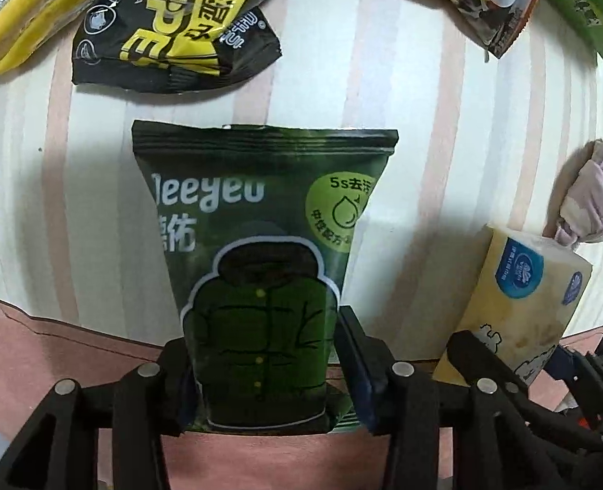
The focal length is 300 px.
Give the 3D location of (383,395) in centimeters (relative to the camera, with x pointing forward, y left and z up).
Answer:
(6.8, -2.2, -3.9)

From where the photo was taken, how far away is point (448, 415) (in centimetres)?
6.2

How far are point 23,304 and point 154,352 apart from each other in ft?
0.255

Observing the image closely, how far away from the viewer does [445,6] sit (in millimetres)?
81

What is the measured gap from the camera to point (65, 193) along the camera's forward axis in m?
0.085

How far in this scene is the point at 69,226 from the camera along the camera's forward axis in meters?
0.090

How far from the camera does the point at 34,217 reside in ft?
0.277

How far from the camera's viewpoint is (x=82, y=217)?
9.0 centimetres

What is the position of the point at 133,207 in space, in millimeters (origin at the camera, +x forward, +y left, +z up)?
(92, 59, 13)

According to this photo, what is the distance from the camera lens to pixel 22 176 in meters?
0.078

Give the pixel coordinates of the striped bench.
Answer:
[406,101]

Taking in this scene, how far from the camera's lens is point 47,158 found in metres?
0.078

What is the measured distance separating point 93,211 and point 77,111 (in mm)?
39

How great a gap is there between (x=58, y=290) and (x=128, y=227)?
0.053m
